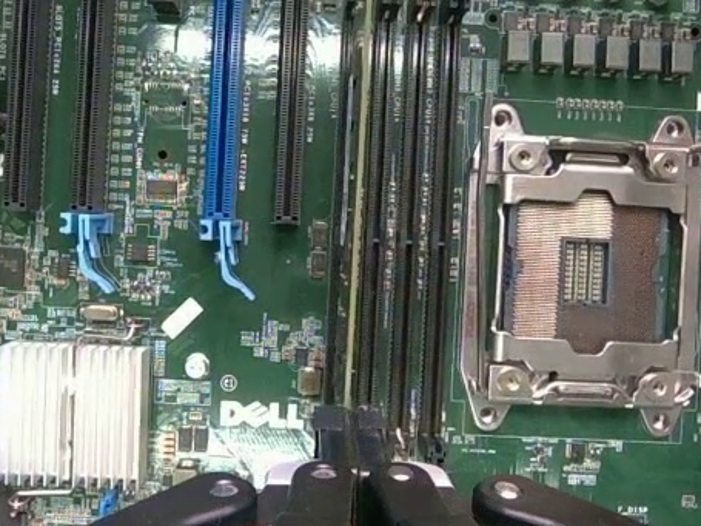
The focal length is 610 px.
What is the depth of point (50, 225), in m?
0.191
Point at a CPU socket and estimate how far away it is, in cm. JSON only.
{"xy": [587, 323], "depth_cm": 19.1}
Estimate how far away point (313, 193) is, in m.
0.192
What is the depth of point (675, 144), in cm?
19.3
